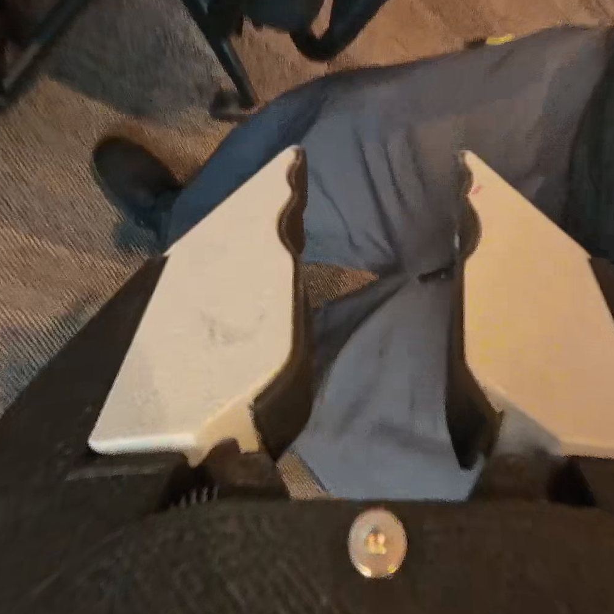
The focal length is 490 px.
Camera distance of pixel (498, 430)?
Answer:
Estimated at 2.8 inches.
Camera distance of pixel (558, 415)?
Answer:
Estimated at 2.6 inches.
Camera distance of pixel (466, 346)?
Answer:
Estimated at 3.0 inches.
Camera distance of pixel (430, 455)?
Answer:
Estimated at 14.1 inches.
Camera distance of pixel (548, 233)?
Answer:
Estimated at 3.6 inches.
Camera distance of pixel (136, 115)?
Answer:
Estimated at 35.5 inches.
